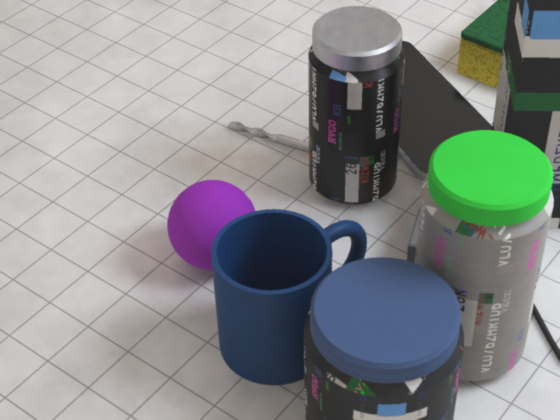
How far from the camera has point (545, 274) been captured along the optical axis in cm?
70.0

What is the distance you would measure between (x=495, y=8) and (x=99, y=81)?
323 millimetres

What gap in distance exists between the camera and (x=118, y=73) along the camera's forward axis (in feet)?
2.874

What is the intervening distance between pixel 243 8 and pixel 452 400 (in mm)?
481

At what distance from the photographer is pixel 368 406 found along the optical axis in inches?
21.41

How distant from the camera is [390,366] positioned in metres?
0.527

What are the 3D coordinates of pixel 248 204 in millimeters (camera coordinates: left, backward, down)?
(20, -688, -4)

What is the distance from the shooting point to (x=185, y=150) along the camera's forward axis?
0.801 metres

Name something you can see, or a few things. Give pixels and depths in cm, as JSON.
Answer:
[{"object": "mug", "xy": [272, 264], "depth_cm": 66.2}, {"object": "jar", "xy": [355, 103], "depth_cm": 68.7}]

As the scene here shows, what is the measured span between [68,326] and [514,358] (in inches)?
10.79

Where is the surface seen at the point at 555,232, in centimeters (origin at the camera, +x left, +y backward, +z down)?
(-18.6, -72.9, 1.5)

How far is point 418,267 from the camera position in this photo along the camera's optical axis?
1.887ft

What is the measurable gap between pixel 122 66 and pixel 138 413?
352 millimetres

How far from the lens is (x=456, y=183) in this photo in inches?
21.86

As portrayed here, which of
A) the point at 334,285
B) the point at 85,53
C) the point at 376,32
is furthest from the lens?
the point at 85,53

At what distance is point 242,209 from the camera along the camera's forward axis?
68.0 cm

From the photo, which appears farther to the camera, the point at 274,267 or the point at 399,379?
the point at 274,267

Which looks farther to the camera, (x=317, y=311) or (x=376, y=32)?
(x=376, y=32)
